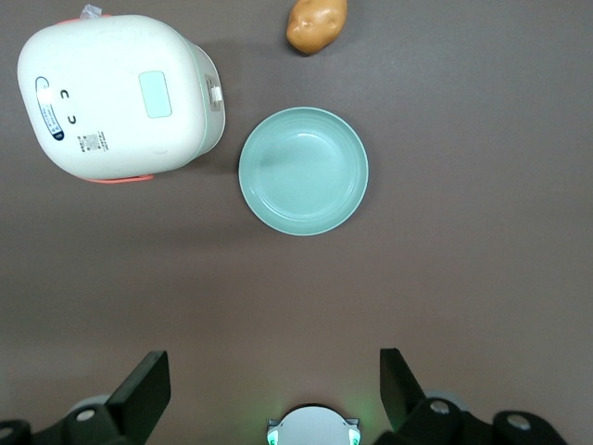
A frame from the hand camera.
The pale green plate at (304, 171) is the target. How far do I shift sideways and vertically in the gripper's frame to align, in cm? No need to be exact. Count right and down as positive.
1, -8
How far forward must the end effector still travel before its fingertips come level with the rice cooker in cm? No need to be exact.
23
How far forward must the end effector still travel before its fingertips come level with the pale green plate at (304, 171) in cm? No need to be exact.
42
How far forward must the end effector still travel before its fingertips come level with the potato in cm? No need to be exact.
34
